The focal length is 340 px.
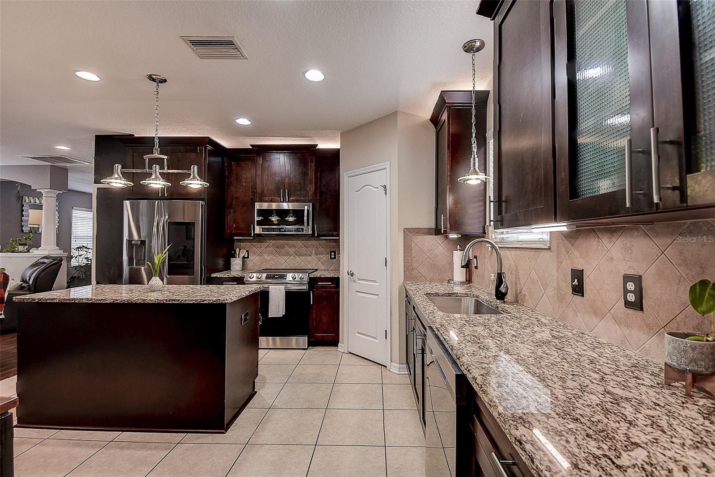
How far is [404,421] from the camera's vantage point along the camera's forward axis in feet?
8.06

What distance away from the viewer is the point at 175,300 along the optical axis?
2277mm

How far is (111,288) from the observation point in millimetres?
2832

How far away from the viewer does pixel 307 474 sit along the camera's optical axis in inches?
74.4

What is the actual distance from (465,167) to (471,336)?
1949 mm

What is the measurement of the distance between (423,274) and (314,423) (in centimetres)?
174

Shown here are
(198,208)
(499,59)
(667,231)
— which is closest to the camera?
(667,231)

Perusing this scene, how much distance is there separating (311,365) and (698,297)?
11.0 ft

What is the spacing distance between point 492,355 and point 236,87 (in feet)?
9.58

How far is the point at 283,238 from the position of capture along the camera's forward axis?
5074 millimetres

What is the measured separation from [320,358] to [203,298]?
1.94 meters

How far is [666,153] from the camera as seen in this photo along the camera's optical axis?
27.3 inches

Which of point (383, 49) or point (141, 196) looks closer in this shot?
point (383, 49)

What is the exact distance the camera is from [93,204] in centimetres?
429

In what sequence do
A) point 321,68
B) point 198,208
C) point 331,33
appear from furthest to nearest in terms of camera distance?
point 198,208 → point 321,68 → point 331,33

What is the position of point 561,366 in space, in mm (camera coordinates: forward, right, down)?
(1070, 644, 404)

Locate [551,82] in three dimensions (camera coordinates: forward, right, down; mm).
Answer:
(1144, 652, -523)

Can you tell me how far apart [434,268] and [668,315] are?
2469 millimetres

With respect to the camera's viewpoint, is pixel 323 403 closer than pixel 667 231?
No

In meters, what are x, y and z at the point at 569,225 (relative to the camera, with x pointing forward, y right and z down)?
(1.25, 0.78, -0.05)

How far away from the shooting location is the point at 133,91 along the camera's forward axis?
9.89ft

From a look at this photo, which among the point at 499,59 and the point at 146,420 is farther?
the point at 146,420

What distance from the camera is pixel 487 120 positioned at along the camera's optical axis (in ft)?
9.57
